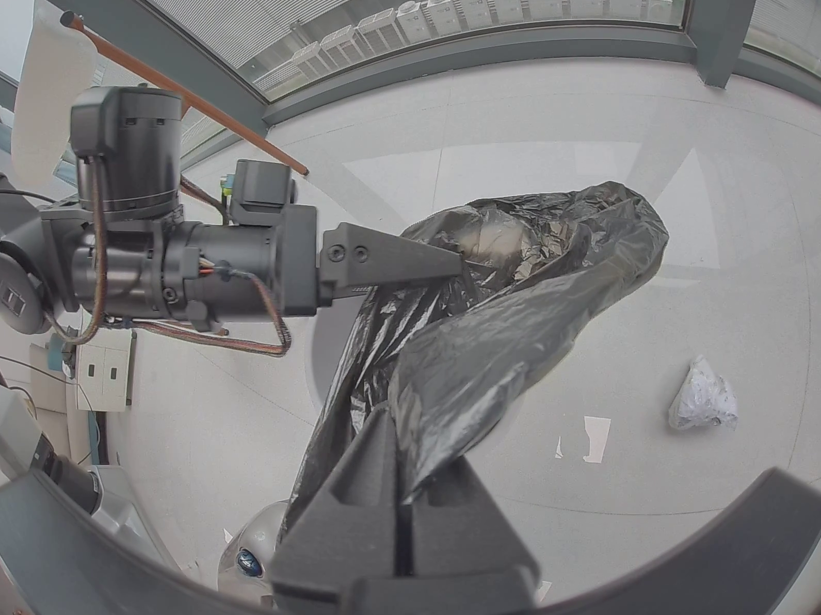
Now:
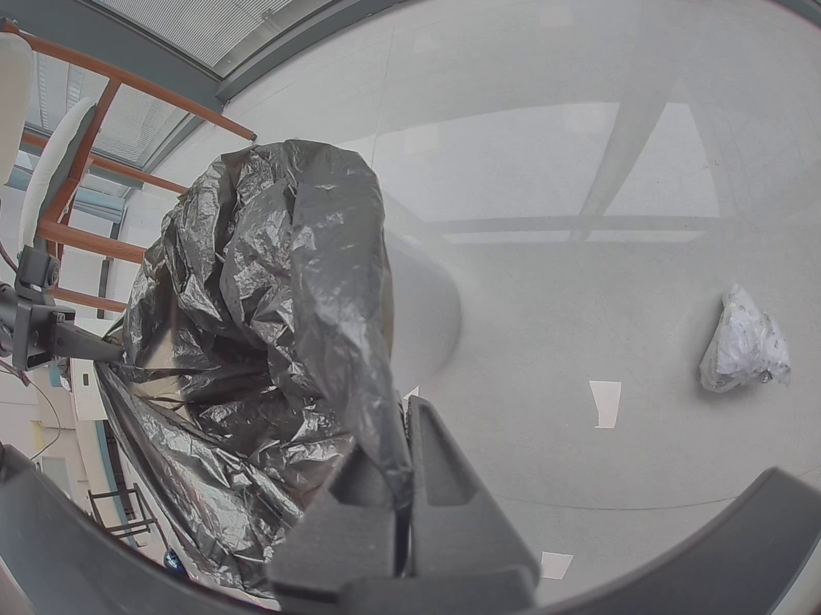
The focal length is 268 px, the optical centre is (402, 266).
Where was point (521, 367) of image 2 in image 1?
[537, 403]
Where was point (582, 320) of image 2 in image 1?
[584, 372]
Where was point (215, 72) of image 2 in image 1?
[262, 95]
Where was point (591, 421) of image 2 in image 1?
[584, 445]
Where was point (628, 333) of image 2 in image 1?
[615, 383]
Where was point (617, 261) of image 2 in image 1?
[613, 331]
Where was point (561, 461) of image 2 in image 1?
[561, 473]
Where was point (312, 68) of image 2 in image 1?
[367, 117]
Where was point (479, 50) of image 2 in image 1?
[525, 140]
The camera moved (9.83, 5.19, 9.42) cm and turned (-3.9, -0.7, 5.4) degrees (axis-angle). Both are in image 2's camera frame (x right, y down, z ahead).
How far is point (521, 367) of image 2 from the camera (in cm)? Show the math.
In image 1: (537, 403)
Lens distortion: too large to triangulate
Estimated depth ~ 28.0 cm
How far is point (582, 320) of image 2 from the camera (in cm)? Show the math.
In image 1: (584, 372)
Lens distortion: too large to triangulate
Estimated depth ~ 25.9 cm
